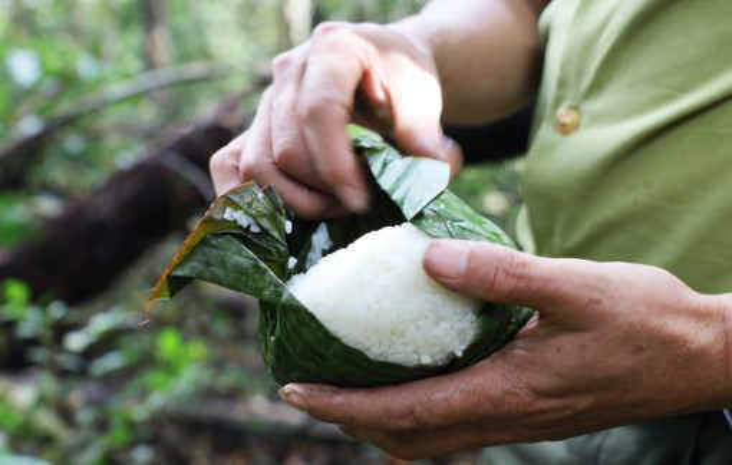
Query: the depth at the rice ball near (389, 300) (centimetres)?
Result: 37.3 cm
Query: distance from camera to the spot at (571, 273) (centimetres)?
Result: 34.6 cm
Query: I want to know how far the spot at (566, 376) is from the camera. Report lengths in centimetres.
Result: 36.3 cm
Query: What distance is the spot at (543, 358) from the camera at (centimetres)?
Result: 36.4 cm
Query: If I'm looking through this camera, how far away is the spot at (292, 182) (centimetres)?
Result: 42.7 cm
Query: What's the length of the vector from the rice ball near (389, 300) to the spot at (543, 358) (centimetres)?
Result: 6.4 cm
